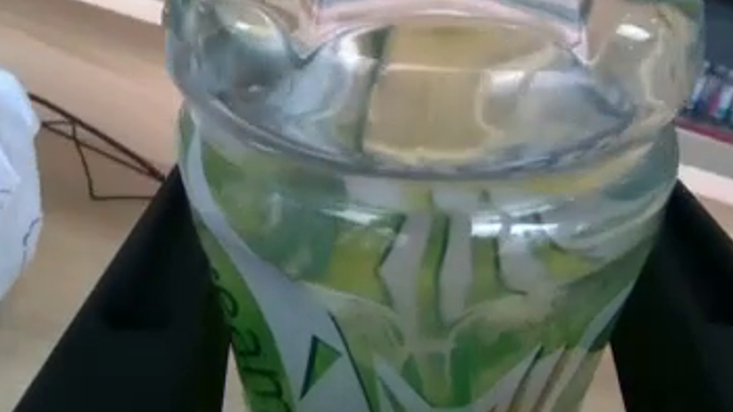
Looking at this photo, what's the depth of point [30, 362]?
392 millimeters
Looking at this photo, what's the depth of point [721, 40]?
1830 millimeters
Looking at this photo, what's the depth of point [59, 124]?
629 millimeters
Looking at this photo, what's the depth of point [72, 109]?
643 millimeters
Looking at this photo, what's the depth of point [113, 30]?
606 millimeters
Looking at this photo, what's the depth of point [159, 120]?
637 millimeters
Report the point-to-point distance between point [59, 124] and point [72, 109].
22 millimeters
